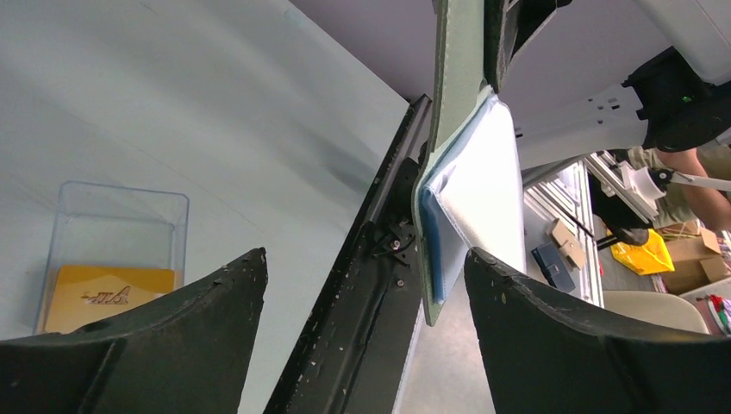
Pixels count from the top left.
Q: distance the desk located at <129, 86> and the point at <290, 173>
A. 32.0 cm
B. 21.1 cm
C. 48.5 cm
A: B
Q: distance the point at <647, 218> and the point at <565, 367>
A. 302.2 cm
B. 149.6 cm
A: B
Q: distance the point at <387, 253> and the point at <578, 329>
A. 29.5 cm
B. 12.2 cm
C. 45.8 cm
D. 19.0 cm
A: C
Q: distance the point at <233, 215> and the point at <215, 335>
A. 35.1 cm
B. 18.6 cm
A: A
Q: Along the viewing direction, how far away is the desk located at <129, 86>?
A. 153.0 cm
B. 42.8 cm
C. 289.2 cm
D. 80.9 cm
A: B
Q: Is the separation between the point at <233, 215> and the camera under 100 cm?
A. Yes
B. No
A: A
